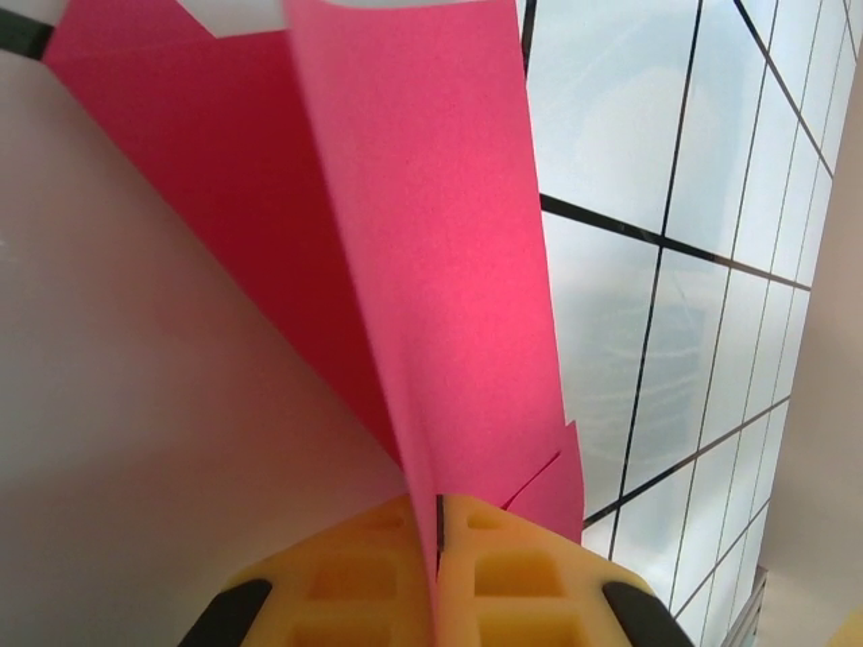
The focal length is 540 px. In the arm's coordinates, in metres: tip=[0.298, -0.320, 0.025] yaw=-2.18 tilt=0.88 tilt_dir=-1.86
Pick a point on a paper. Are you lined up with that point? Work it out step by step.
Paper: at (418, 256)
Spot straight below the gripper: (376, 490)
Error right in the picture ≈ 0.010 m
Error up in the picture ≈ 0.045 m
Picture right, in the arm's axes = (cos(yaw), sin(yaw)) = (cos(-2.18), sin(-2.18)) = (-0.572, -0.820)
Picture up, in the arm's axes = (-sin(yaw), cos(yaw)) = (0.820, -0.572)
Move = error right · picture right + error up · picture up = 0.010 · (-0.572, -0.820) + 0.045 · (0.820, -0.572) = (0.031, -0.034) m
Goal = tip + move = (0.298, -0.320) + (0.031, -0.034) = (0.329, -0.354) m
Length of the move = √(0.031² + (-0.034)²) = 0.046 m
Lined up (within 0.02 m)? 0.046 ≥ 0.02, so no
